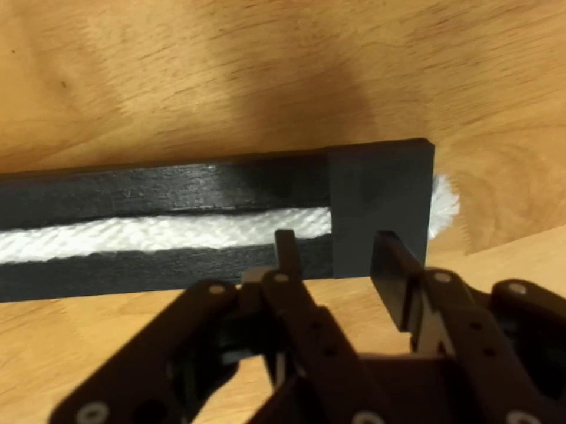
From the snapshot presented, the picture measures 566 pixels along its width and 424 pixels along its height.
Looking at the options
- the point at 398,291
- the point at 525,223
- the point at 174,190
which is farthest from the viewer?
the point at 525,223

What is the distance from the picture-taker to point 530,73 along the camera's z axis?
0.248 m

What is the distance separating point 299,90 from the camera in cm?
24.5

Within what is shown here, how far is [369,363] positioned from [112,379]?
53mm

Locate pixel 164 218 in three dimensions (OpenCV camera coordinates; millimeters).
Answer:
(-58, 3, 208)

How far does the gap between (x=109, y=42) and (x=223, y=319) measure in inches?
7.34

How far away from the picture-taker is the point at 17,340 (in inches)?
11.74

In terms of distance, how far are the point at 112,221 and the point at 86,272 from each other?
3.4cm

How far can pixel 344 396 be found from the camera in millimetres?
74

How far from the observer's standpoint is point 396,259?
15.3cm

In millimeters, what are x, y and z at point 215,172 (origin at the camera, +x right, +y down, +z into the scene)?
(-32, -18, 202)

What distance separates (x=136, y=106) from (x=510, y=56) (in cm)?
21.0

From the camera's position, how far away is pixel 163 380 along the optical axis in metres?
0.086

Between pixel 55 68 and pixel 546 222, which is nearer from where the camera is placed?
pixel 55 68

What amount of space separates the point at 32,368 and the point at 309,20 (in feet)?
0.996

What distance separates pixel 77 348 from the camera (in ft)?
0.992

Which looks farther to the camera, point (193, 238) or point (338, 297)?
point (338, 297)

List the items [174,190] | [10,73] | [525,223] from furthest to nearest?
[525,223] > [10,73] > [174,190]

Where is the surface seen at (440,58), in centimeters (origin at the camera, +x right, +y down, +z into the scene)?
(8.6, -8.5, 24.3)

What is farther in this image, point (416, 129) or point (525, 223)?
point (525, 223)

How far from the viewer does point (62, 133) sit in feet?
0.811

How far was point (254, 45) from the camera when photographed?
9.26 inches
